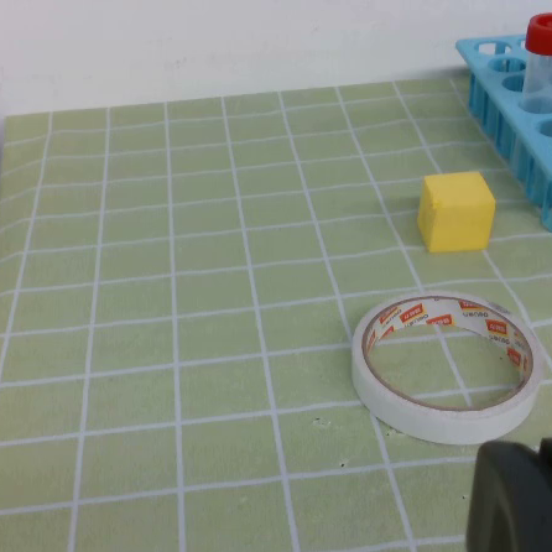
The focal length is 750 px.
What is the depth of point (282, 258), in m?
0.507
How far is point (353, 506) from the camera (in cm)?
35.1
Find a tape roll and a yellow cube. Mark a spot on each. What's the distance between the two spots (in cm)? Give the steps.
Tape roll: at (427, 421), depth ≈ 37.1 cm
Yellow cube: at (457, 201), depth ≈ 47.7 cm
Offset across the image ≈ 13.1 cm
Depth offset = 47.7 - 37.1 = 10.6 cm
Total distance = √(offset across the image² + depth offset²) = √(13.1² + 10.6²) = 16.9 cm
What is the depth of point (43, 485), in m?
0.373
